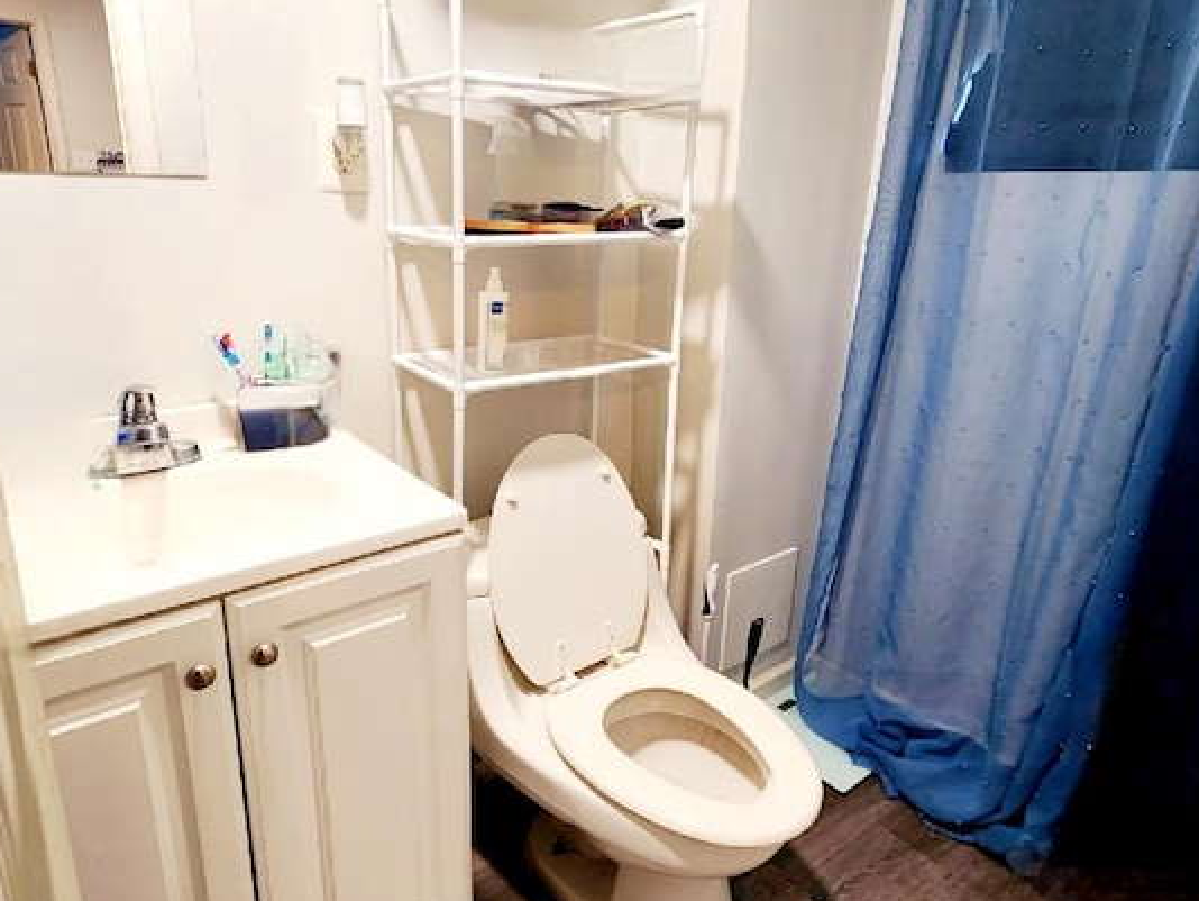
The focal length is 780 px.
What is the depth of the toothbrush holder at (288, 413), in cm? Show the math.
Edge pixels: (236, 416), (329, 416)
Actual size ~ 15.8 cm
Apparent size = 329 - 236 = 93 px
Depth = focal length * actual size / apparent size = 780 * 15.8 / 93 = 132.5 cm
